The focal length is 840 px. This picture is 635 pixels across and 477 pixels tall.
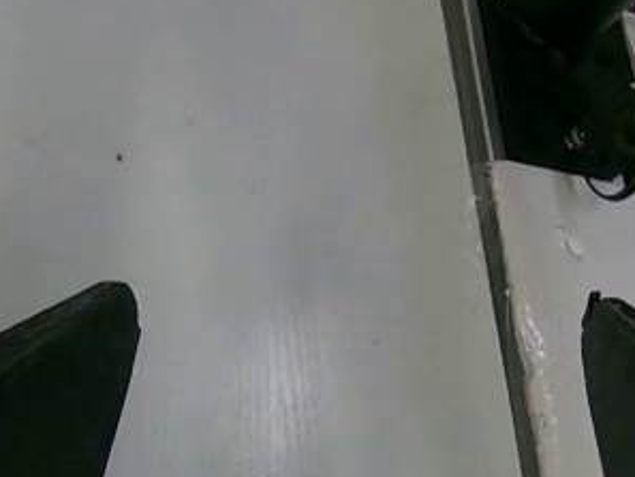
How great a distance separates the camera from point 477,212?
393 millimetres

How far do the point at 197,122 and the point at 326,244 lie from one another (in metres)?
0.073

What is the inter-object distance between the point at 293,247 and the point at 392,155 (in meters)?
0.074

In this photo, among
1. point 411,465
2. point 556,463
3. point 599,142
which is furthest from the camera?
point 599,142

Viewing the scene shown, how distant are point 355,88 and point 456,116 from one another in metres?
0.056

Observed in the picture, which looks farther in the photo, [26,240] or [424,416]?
[424,416]

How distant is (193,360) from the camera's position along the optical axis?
1.000 ft

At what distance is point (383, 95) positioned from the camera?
15.77 inches

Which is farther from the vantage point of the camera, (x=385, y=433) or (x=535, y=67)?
(x=535, y=67)

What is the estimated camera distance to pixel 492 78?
426mm

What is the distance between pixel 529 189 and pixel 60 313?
309 millimetres

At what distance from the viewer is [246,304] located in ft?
1.060

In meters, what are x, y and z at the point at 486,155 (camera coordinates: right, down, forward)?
(0.083, -0.041, 0.405)

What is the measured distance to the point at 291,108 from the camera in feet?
1.226

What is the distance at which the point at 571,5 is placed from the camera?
0.420m

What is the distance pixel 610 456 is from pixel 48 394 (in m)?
0.085

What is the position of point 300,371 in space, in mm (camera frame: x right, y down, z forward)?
(-6, 50, 320)

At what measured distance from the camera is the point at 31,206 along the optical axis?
30.6cm

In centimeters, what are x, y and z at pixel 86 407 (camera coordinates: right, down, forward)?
(-3.5, 2.6, 13.3)

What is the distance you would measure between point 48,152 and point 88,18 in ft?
0.222

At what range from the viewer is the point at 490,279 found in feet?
1.258

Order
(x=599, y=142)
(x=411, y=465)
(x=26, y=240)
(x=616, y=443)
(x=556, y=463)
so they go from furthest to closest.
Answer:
(x=599, y=142), (x=556, y=463), (x=411, y=465), (x=26, y=240), (x=616, y=443)

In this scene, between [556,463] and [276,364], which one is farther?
[556,463]
